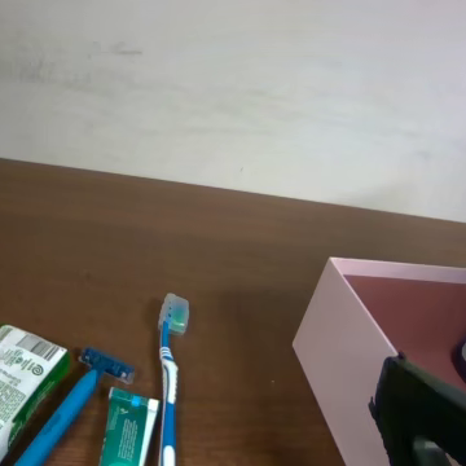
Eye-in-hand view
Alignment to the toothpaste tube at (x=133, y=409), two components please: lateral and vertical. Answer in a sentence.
Move 1.1 inches to the left and 5.9 inches down to align with the toothpaste tube at (x=133, y=409).
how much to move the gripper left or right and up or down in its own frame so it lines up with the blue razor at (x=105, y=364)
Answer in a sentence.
To line the gripper up with the blue razor at (x=105, y=364) in its own frame, it should move 2.0 inches to the left and 5.6 inches down.
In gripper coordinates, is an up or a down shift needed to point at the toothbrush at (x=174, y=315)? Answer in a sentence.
In the gripper frame, the vertical direction toward the toothbrush at (x=174, y=315) is down.
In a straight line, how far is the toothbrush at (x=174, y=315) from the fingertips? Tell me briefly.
Around 10.3 inches, I'd say.
